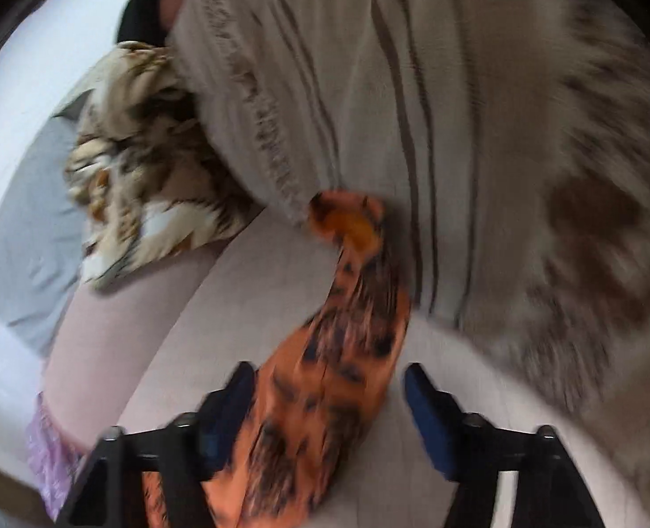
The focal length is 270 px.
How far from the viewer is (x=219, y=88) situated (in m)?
0.21

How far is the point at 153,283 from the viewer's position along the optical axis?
403mm

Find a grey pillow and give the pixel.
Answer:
(26, 229)

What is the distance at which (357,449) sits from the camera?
0.474ft

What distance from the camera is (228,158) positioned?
31.8cm

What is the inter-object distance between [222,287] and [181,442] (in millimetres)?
339

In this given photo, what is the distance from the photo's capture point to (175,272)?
41.6 centimetres

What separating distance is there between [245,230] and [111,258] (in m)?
0.24

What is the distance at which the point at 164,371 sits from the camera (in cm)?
35.9

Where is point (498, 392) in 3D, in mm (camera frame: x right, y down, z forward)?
(101, 71, 120)

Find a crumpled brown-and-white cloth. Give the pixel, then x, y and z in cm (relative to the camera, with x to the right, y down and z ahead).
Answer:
(145,167), at (-29.5, -16.9, 36.2)

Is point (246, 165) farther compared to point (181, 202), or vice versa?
point (181, 202)

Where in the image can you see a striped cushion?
(411, 113)

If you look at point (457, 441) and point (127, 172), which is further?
point (127, 172)

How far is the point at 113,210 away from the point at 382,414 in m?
0.51

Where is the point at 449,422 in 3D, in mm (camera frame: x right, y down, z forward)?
(39, 49, 68)

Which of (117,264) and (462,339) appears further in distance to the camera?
(117,264)

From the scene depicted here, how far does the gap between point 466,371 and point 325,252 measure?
0.18 m

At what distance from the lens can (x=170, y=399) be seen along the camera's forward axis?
0.993ft

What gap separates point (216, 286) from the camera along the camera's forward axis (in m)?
0.40
